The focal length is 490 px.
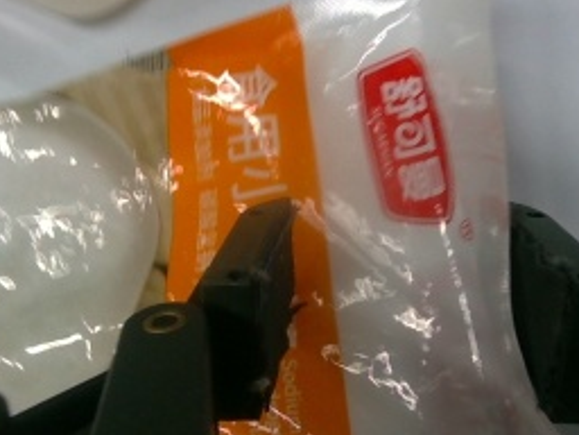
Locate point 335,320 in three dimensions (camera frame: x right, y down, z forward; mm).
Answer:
(8, 18, 85)

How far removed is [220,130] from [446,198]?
1.86 inches

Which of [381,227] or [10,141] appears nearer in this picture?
[381,227]

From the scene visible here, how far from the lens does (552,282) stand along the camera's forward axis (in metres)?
0.072

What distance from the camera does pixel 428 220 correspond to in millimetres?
84

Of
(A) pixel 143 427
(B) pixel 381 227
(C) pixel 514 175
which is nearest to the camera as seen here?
(A) pixel 143 427

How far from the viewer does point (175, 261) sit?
0.318 feet

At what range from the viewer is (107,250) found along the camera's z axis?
0.347 feet

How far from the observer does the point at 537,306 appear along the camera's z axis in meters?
0.077

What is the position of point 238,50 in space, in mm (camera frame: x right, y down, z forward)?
(-11, -36, 108)

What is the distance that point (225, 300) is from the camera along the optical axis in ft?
0.240

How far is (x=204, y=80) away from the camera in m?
0.108

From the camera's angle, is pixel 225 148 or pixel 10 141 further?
pixel 10 141

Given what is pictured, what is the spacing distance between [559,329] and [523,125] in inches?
2.83

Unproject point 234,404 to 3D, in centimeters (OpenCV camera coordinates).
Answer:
(-0.8, 2.9, 7.8)

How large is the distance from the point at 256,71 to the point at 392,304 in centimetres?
5.6

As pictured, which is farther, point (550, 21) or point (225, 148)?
point (550, 21)

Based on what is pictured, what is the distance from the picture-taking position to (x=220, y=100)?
104 millimetres

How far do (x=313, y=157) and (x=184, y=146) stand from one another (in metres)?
0.027

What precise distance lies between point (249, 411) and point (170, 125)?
0.060 meters

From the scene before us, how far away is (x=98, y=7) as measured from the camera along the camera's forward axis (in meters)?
0.185

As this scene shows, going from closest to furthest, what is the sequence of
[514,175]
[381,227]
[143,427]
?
[143,427], [381,227], [514,175]

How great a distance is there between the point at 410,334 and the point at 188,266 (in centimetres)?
4.3
